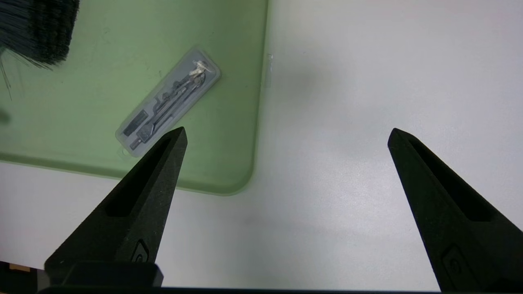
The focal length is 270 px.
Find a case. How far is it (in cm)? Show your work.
Position in the image: (167, 102)
Opposite edges: (124, 148), (209, 58)
Apparent size = √((209 − 124)² + (148 − 58)²) = 124 px
Physical size ≈ 12.5 cm
Distance = focal length × physical size ÷ apparent size = 270 × 12.5 ÷ 124 = 27.2 cm
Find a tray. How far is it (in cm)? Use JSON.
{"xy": [229, 122], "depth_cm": 26.2}
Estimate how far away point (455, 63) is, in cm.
22.6
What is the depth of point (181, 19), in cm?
25.3
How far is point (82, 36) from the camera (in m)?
0.271
